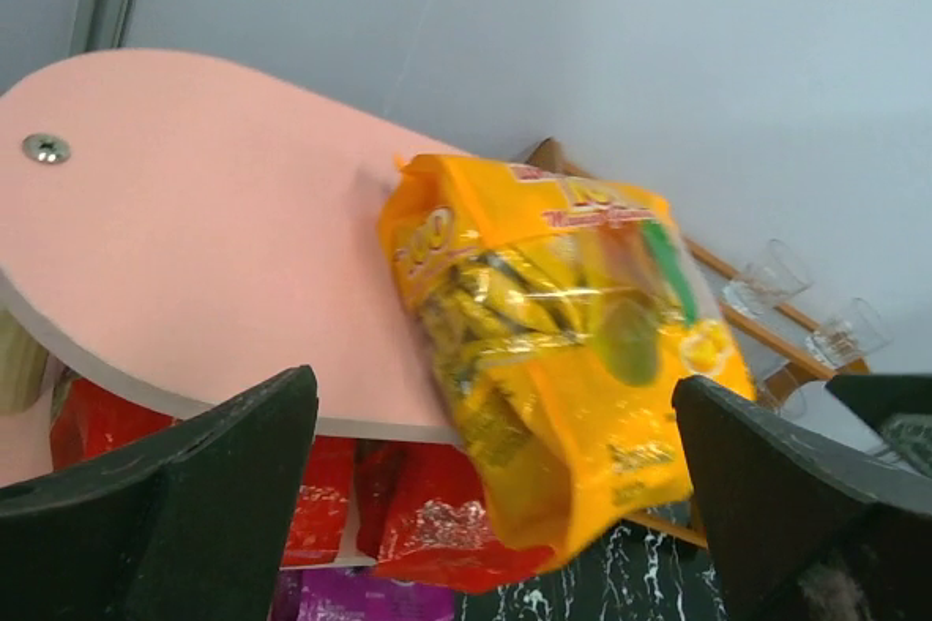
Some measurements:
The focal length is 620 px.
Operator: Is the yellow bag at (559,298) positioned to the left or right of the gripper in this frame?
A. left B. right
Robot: B
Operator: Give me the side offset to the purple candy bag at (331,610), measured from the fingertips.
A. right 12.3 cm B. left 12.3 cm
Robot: B
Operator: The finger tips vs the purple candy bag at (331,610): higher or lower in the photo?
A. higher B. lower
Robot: A
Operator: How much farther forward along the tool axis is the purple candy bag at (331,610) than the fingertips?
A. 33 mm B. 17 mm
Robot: A
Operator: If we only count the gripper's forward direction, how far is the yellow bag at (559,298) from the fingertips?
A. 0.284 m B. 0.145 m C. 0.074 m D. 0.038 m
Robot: C
